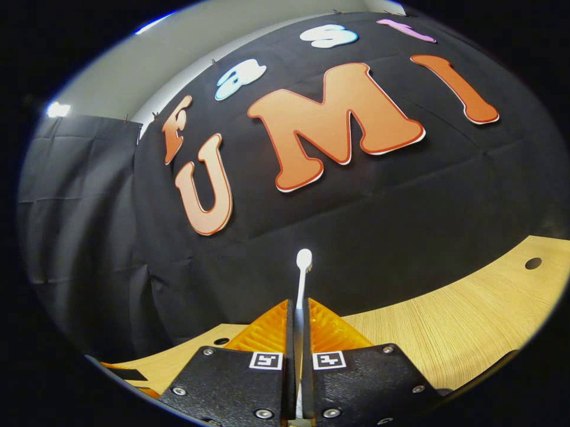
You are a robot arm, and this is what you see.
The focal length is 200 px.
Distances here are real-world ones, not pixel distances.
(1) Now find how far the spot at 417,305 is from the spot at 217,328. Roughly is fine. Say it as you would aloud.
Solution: six hundred sixty millimetres
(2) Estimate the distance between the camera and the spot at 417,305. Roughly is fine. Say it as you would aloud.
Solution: three hundred two millimetres
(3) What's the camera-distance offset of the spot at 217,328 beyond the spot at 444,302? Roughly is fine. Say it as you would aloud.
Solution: three hundred five millimetres
